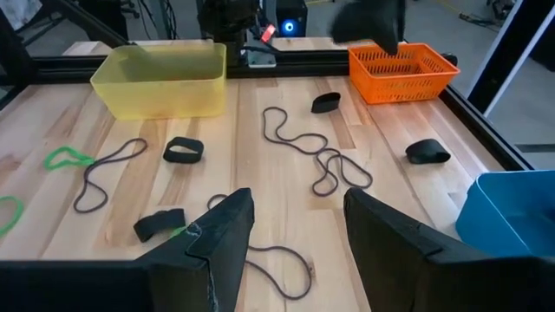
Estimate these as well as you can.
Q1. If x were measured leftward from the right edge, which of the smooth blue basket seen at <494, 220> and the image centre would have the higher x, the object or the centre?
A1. the centre

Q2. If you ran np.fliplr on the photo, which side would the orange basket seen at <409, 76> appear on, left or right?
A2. left

